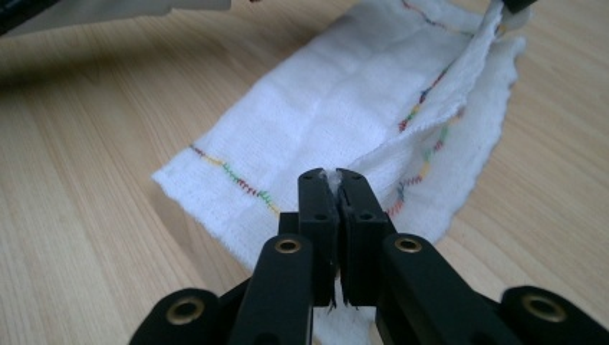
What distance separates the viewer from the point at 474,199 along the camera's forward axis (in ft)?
0.584

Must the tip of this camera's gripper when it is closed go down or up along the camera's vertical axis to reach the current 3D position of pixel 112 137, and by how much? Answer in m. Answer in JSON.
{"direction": "up", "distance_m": 0.028}

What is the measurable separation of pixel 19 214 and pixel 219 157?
0.357ft

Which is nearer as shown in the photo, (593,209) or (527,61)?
(593,209)

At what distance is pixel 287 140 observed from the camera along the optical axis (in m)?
0.163

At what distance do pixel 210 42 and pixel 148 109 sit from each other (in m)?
0.078

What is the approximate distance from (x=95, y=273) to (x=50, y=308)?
0.81 inches

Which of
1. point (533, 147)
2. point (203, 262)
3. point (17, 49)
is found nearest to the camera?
point (203, 262)

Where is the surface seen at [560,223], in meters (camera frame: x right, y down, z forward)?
(0.143, 0.029, 0.172)

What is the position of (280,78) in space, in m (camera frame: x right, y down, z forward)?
(-0.015, -0.060, 0.199)

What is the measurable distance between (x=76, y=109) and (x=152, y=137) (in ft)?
0.189

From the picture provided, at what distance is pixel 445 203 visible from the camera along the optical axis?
6.73 inches

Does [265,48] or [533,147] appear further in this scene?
[265,48]

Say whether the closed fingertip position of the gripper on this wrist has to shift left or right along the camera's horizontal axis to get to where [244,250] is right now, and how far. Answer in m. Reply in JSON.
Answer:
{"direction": "left", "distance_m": 0.037}

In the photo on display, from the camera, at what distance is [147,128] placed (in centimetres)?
19.5

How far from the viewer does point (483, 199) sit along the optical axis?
17.8cm

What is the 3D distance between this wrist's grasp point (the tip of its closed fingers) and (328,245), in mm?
38

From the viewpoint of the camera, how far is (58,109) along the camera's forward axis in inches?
7.84

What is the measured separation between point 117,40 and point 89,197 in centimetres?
13.9

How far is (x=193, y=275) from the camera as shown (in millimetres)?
148

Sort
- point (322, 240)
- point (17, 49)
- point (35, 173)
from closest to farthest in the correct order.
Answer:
point (322, 240), point (35, 173), point (17, 49)

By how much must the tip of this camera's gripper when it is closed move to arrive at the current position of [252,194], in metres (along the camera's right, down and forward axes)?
(-0.032, 0.004, 0.028)

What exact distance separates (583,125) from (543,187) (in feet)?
0.232

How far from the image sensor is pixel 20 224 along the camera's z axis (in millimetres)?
158

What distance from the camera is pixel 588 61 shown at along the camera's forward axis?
0.253 meters

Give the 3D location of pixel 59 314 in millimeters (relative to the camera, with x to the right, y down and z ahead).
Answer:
(-108, 63, 137)

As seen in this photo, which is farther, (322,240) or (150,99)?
(150,99)
